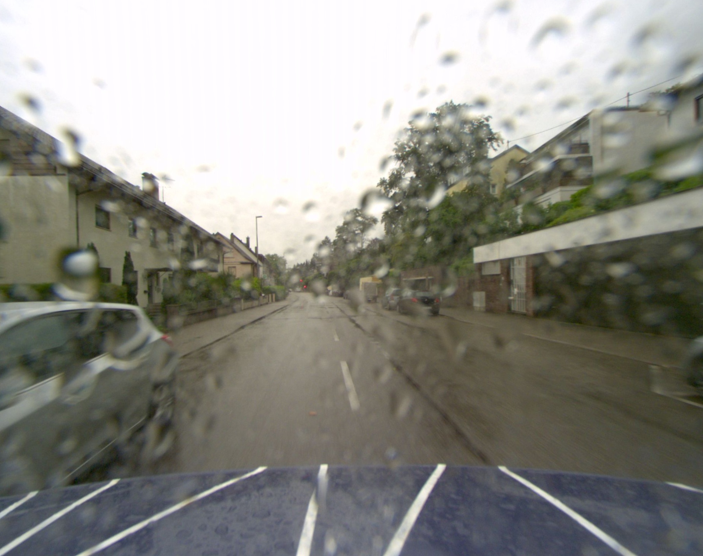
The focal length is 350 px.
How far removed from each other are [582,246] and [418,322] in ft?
21.8

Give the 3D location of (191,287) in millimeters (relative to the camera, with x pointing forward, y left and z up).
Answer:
(18117, 8731, -534)

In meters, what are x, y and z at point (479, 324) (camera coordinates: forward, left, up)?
(15.65, -5.51, -2.06)

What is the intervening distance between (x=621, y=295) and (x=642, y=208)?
2596 mm

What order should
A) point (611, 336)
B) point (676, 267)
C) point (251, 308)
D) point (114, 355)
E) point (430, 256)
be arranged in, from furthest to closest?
point (430, 256) → point (251, 308) → point (611, 336) → point (676, 267) → point (114, 355)

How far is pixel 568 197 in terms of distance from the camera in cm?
2826

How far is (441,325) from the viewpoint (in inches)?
596

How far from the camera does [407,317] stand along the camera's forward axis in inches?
733

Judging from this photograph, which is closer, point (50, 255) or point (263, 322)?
point (50, 255)

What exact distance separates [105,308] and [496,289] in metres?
17.1

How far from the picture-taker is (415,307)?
19007 mm

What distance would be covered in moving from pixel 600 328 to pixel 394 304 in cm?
1342

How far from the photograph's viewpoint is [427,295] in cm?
1950

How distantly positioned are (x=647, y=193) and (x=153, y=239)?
23.7 m

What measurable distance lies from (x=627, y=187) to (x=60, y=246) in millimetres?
20082

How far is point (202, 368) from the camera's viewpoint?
734 cm

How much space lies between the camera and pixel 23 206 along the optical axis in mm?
12823

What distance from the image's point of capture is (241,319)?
18.8 metres

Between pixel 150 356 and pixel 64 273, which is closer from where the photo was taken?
pixel 150 356

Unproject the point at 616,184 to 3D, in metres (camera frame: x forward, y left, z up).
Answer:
(11.93, -8.35, 2.96)

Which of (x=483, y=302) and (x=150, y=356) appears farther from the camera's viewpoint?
(x=483, y=302)

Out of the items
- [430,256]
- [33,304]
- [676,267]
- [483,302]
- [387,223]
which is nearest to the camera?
[33,304]

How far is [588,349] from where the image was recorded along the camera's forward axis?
9.48 meters
